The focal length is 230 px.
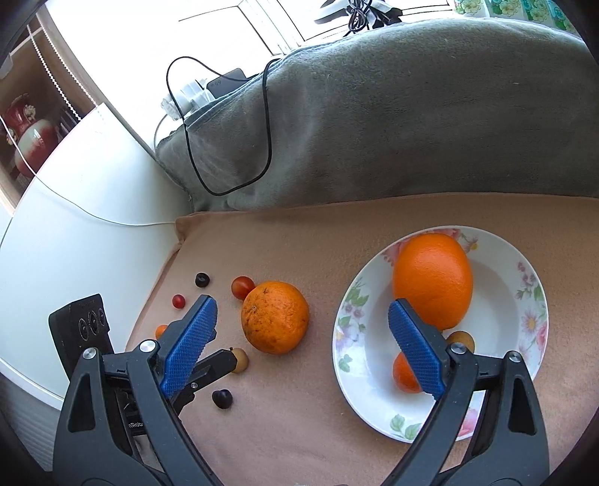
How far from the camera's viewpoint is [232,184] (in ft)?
1.16

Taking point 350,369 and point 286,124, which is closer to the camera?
point 350,369

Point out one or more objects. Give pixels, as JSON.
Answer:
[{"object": "plate", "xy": [524, 299]}]

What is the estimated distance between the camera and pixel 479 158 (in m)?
0.16

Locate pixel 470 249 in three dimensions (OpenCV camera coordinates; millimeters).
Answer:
(149, 12, 163)

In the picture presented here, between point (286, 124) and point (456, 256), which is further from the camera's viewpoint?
point (286, 124)

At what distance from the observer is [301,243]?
30.2cm

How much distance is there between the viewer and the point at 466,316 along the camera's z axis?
0.15m

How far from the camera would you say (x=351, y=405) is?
0.13m

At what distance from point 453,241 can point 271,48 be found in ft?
3.31

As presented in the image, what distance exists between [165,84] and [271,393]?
0.64 meters

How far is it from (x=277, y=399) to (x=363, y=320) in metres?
0.12

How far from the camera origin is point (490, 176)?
16.9cm

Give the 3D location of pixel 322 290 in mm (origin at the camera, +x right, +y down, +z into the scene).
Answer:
(23, 59, 245)

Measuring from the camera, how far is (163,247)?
46.1 centimetres

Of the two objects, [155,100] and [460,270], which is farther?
[155,100]

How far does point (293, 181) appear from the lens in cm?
26.9

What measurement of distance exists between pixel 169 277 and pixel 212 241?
142 mm
